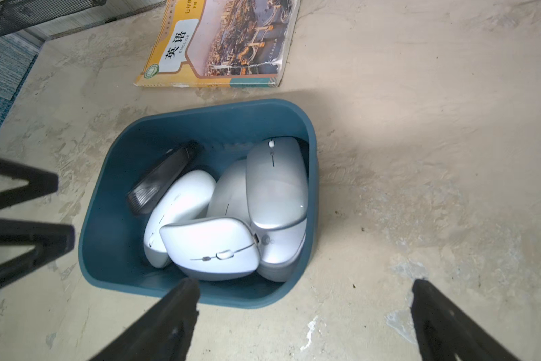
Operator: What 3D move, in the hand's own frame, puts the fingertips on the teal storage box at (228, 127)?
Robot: Roughly 9.0 cm left, 0.6 cm up and 18.9 cm forward.
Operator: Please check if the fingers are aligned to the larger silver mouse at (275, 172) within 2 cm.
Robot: no
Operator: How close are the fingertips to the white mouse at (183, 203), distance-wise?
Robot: My estimate: 21.1 cm.
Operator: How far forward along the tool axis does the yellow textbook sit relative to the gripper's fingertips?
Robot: 34.8 cm along the approach axis.
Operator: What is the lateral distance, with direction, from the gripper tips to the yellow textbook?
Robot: That's 12.3 cm left.
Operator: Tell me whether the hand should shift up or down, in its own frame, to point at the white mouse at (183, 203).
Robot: In gripper coordinates, pointing straight at the white mouse at (183, 203) requires the gripper to move down.
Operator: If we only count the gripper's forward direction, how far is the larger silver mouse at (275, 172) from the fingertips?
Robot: Roughly 12.3 cm ahead of the tips.
